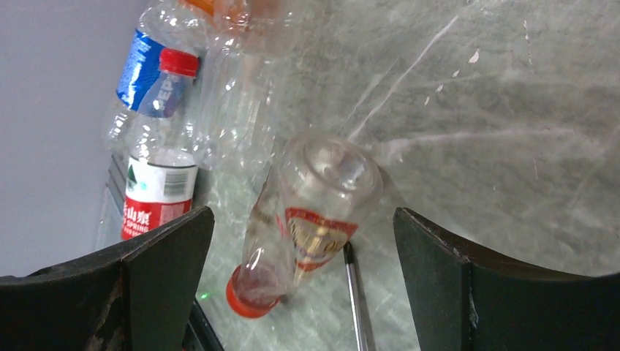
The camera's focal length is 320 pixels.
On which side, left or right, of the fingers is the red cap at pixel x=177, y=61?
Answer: Left.
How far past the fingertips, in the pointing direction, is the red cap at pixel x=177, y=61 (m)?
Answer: 0.177 m.
